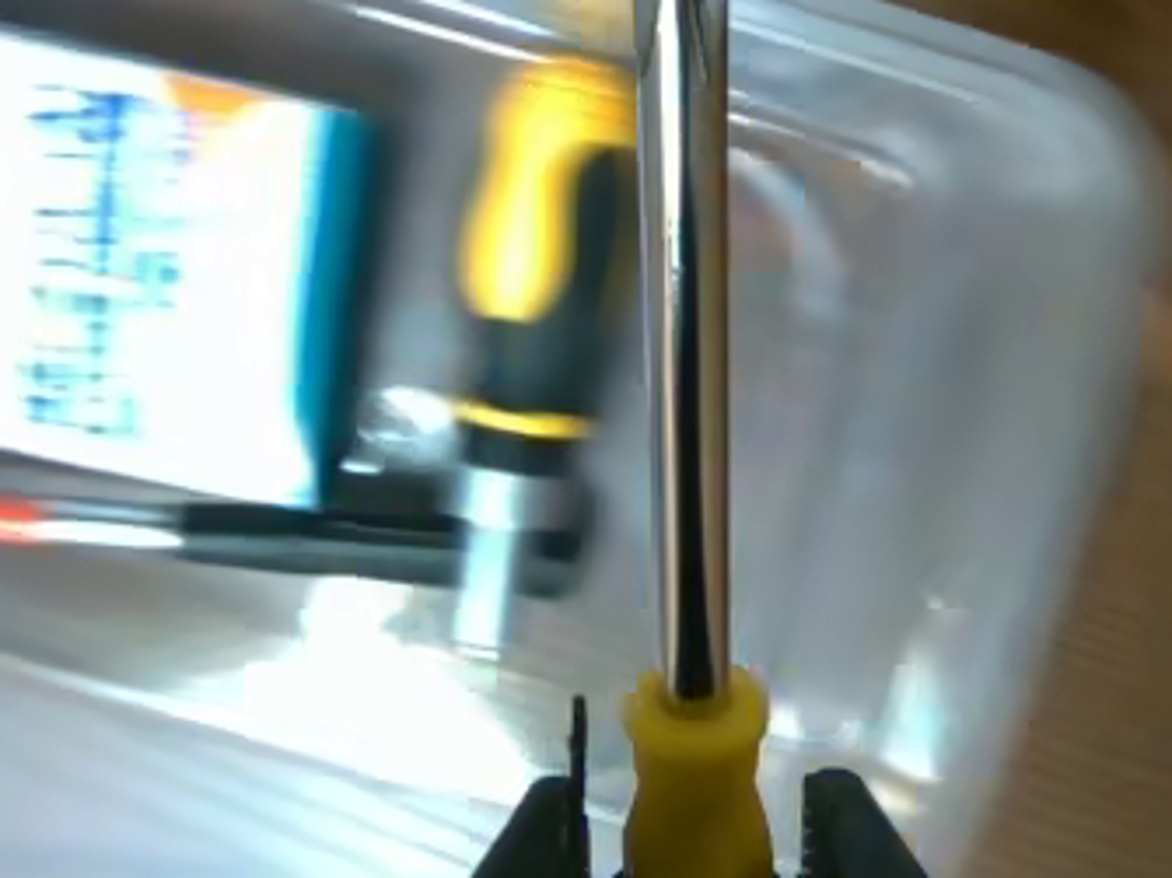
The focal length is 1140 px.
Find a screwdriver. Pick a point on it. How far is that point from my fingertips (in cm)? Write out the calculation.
Where the fingertips would meet: pixel (680, 867), depth ≈ 9.5 cm
Screwdriver: pixel (547, 222), depth ≈ 20.1 cm
Forward = object depth - fingertip depth = 20.1 - 9.5 = 10.6 cm
Right of the fingertips ≈ -2.4 cm
Down from the fingertips ≈ -7.5 cm
Total distance = sqrt(forward^2 + right^2 + down^2) = sqrt(10.6^2 + (-2.4)^2 + (-7.5)^2) = 13.2 cm
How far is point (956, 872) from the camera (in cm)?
26.4
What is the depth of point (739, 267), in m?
0.229
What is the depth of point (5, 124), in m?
0.200
